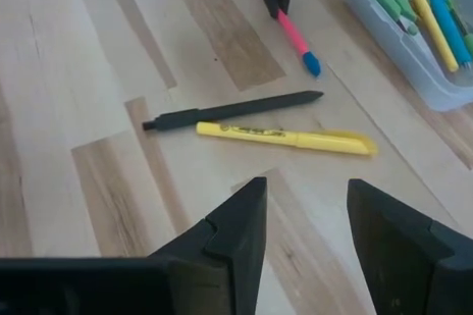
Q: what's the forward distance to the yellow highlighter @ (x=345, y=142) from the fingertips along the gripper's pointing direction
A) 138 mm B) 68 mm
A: A
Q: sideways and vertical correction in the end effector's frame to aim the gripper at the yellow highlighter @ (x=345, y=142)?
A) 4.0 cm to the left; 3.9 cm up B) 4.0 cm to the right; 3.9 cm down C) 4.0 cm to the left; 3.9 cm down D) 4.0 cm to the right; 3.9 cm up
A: B
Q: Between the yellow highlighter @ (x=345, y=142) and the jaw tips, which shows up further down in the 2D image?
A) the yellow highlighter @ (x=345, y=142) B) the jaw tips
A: B
